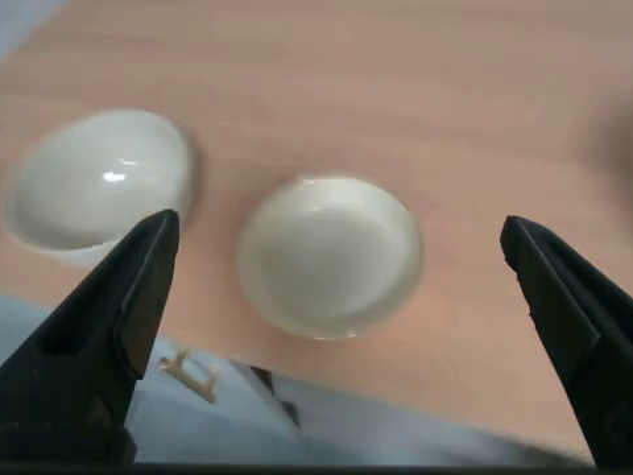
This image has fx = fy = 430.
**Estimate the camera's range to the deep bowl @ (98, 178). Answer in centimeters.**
39.8 cm.

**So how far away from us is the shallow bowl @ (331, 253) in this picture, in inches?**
13.6 in.

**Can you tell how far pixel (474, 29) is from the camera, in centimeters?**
49.2 cm.

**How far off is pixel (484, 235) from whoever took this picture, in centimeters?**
34.2 cm.

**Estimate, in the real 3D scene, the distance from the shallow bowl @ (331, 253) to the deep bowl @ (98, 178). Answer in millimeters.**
231 mm.

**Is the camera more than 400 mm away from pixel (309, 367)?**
No.

